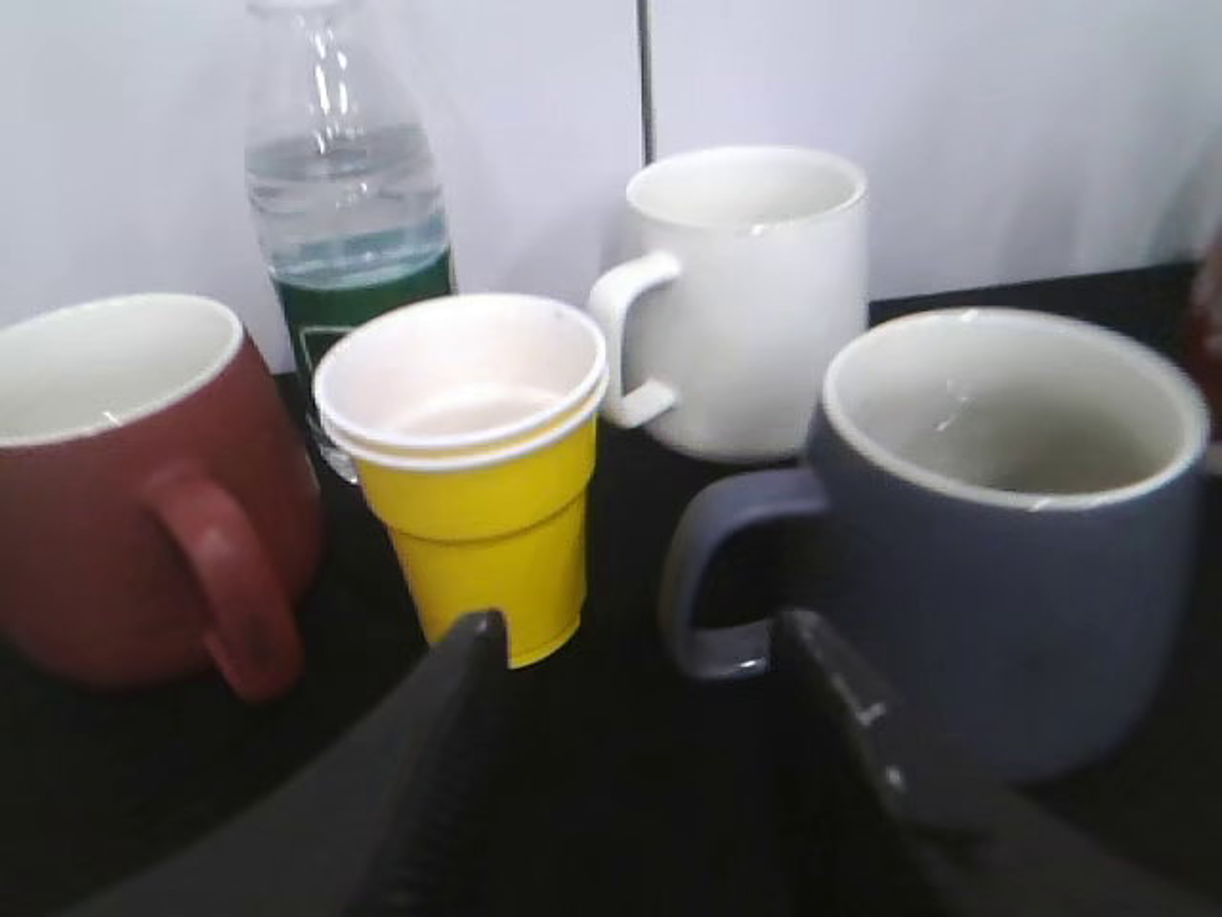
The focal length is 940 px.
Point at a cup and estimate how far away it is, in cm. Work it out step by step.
Pixel: (1012, 524)
Edges: (793, 469), (1182, 594)
Size in the image = √((1182 - 793)² + (594 - 469)²) = 409 px
Actual size ≈ 8.8 cm
Depth = focal length × actual size / size in the image = 940 × 8.8 / 409 = 20.2 cm
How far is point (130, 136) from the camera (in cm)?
35.5
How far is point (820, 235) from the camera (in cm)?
30.3
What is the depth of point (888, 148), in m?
0.399
